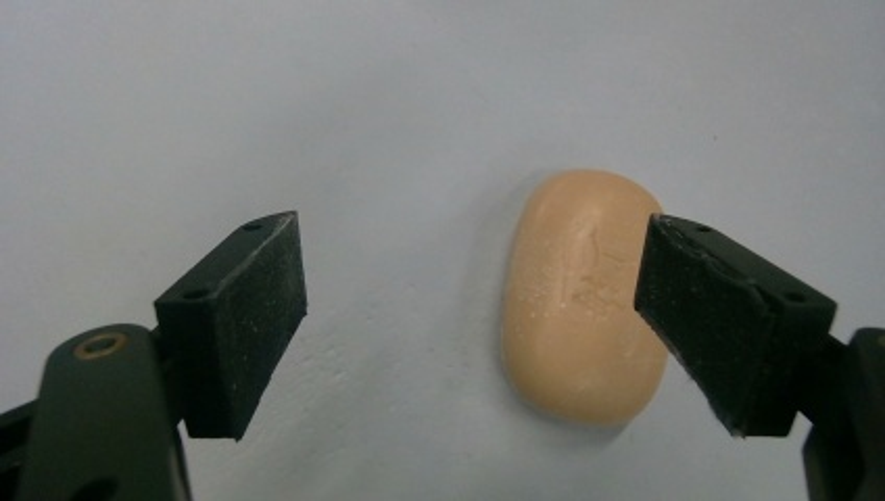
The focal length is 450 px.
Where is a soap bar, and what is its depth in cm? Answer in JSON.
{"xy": [581, 349], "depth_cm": 14.5}
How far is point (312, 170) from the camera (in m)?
0.19
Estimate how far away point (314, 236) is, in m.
0.18
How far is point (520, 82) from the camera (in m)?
0.21
